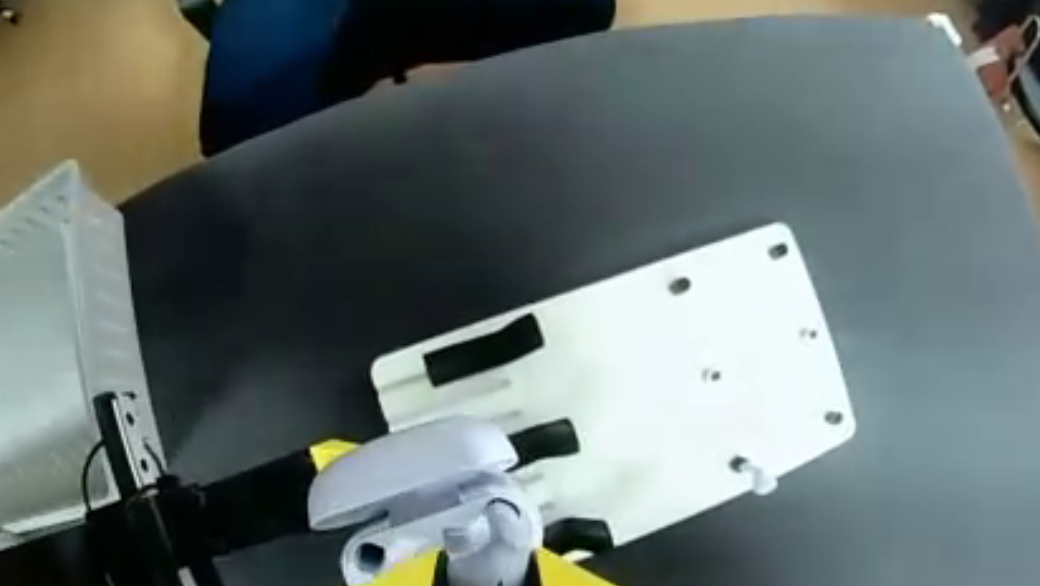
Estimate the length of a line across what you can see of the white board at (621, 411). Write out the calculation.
Real span ≈ 15.8 cm
Opposite edges: (578, 291), (662, 526)
Apparent span = √((662 - 578)² + (526 - 291)²) = 250 px
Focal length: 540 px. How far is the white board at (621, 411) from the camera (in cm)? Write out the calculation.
Depth = focal length × real span / apparent span = 540 × 15.8 / 250 = 34.1 cm
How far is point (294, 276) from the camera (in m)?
0.335
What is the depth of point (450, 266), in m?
0.334
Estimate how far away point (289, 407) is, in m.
0.328
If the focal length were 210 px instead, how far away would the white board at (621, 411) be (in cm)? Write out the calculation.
Depth = focal length × real span / apparent span = 210 × 15.8 / 250 = 13.3 cm
